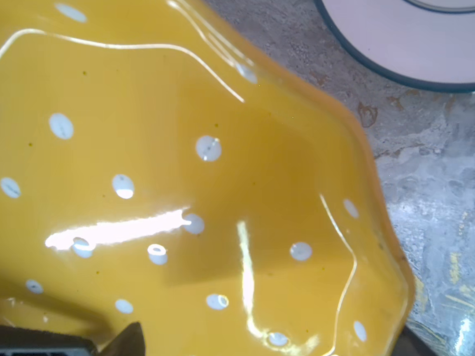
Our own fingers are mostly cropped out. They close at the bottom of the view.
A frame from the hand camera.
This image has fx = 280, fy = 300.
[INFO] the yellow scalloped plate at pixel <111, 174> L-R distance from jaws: left: 6cm
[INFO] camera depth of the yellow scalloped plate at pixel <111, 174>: 11cm
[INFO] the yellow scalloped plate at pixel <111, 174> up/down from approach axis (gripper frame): up: 4cm
